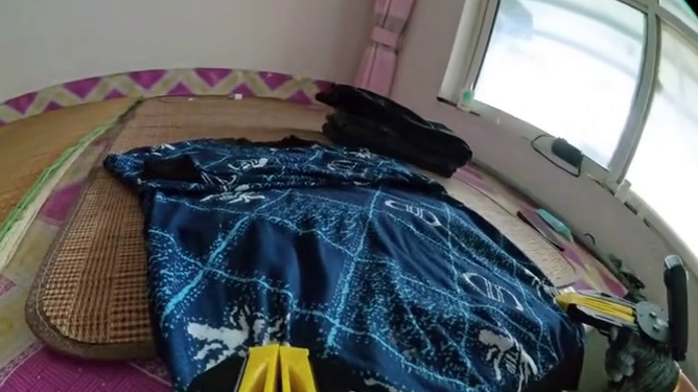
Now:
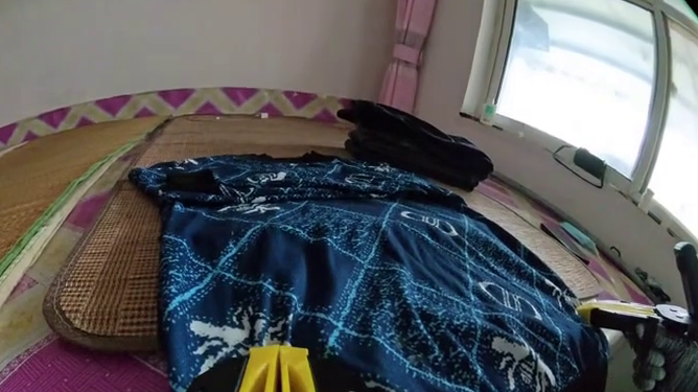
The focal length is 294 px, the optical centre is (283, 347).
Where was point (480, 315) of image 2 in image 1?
[467, 307]
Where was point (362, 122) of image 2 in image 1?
[342, 107]
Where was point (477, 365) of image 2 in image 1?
[466, 357]
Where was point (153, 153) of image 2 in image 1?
[126, 137]
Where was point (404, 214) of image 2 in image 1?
[389, 204]
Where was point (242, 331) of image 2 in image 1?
[241, 333]
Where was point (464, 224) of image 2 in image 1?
[446, 213]
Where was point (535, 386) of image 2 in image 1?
[519, 375]
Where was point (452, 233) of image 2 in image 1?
[436, 223]
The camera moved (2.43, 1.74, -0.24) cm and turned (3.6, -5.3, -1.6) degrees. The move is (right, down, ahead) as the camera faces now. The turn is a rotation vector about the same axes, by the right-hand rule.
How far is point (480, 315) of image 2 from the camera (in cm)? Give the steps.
Match in image 1: (467, 307)
Lens distortion: too large to triangulate
Depth by eye ≈ 33.1 cm
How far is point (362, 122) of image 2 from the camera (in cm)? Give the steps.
Match in image 1: (342, 107)
Lens distortion: too large to triangulate
Depth by eye ≈ 84.5 cm
